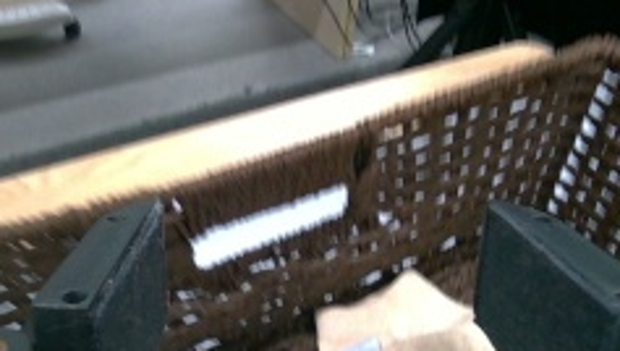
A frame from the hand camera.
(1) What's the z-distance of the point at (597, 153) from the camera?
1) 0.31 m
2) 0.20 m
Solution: 1) 0.31 m
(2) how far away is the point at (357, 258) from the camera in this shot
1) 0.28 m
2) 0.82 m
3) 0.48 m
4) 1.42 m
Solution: 1) 0.28 m
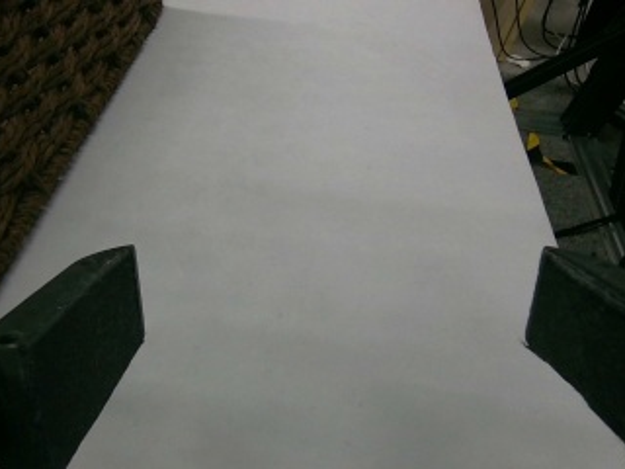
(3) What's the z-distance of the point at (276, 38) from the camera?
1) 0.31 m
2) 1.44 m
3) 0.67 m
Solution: 1) 0.31 m
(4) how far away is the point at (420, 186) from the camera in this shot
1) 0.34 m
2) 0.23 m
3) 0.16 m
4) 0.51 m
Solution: 2) 0.23 m
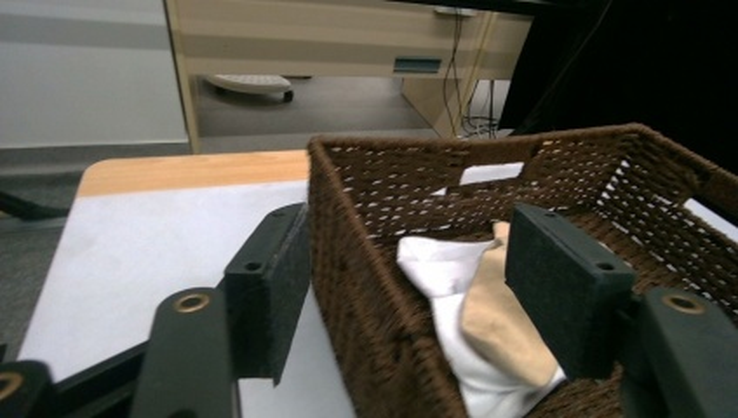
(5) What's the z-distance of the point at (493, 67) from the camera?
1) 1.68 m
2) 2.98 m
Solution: 1) 1.68 m
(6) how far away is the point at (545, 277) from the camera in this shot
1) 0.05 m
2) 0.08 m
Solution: 2) 0.08 m
